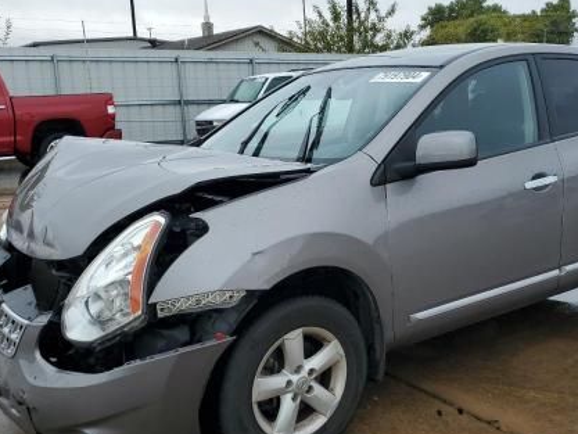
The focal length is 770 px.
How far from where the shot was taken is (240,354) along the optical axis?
9.52ft

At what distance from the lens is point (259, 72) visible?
2150 cm

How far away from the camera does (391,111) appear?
3.62 meters

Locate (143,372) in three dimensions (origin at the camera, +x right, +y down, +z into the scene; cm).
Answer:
(-51, 55, 272)

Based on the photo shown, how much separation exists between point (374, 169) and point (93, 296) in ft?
4.30

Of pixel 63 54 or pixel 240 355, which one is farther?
pixel 63 54

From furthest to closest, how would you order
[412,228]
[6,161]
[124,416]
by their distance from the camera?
1. [6,161]
2. [412,228]
3. [124,416]

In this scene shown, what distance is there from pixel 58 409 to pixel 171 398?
380 millimetres

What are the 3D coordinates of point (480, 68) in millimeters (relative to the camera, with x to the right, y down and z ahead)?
(970, -752, 3881)

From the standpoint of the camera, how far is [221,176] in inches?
120

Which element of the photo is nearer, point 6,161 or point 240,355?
point 240,355

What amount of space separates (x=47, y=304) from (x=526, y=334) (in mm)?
2926

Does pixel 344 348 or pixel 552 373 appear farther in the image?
pixel 552 373

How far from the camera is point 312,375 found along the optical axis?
10.2 feet

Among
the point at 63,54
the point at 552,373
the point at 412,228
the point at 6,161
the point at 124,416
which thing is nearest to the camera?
the point at 124,416

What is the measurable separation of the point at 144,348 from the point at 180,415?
30cm

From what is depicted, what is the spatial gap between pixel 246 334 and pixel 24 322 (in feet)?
2.62

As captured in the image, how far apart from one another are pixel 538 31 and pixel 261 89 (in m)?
54.7

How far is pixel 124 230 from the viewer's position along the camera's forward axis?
2898 millimetres

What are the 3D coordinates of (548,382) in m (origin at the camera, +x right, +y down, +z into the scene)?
(1.36, 0.86, 3.91)

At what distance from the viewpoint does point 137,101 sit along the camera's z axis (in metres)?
19.4

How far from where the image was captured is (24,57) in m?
17.8

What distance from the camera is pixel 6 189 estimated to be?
13.3m
